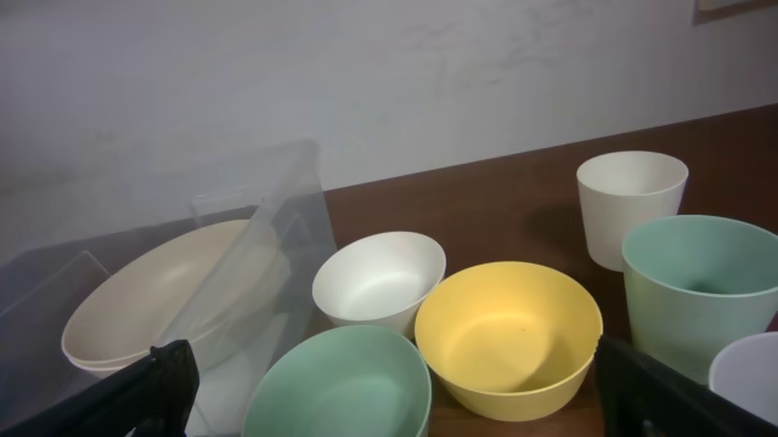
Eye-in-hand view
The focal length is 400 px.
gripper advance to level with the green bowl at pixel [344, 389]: 14.4 centimetres
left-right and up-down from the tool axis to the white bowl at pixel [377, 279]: left: 1.0 centimetres; down: 15.4 centimetres
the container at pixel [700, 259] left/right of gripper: right
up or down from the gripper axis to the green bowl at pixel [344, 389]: down
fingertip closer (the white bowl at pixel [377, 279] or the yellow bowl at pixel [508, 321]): the yellow bowl
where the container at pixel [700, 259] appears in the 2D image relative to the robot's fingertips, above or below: above
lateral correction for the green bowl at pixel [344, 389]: left
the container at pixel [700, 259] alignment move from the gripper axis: right: 20.5 centimetres; down: 6.0 centimetres
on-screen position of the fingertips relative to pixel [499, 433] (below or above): above
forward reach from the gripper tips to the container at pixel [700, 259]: 15.1 centimetres
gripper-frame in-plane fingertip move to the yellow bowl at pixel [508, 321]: right: 9.8 centimetres; down: 13.6 centimetres
